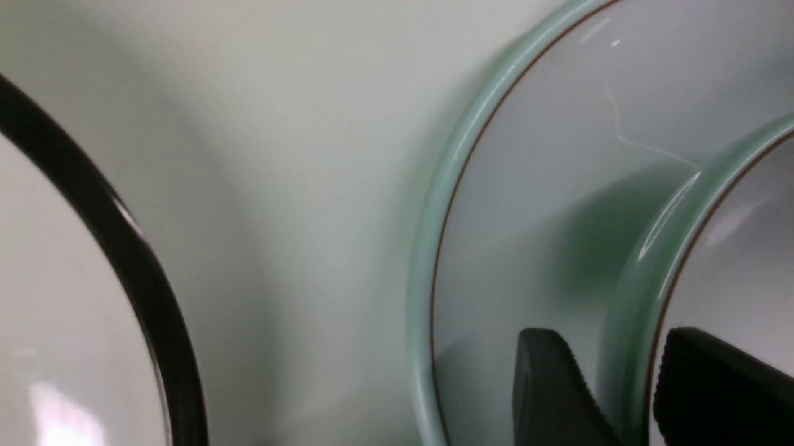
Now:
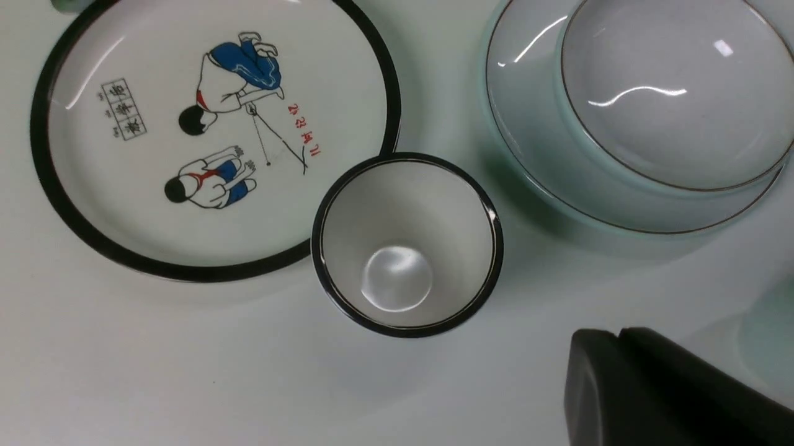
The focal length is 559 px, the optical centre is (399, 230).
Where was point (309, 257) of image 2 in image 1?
out of view
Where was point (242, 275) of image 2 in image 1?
out of view
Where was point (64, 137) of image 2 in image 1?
out of view
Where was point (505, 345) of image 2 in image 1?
out of view
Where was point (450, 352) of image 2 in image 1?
out of view
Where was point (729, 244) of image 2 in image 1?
out of view
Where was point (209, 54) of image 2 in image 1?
out of view
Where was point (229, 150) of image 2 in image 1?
out of view
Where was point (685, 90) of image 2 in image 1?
out of view
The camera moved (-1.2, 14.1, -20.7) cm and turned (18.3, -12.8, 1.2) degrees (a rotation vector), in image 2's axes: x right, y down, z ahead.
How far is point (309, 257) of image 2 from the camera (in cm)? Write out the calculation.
Match in image 1: out of view, so can't triangulate
Depth by eye ≈ 29.3 cm
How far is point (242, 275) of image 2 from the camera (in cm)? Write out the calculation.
Match in image 1: out of view, so can't triangulate
Depth by eye ≈ 26.5 cm
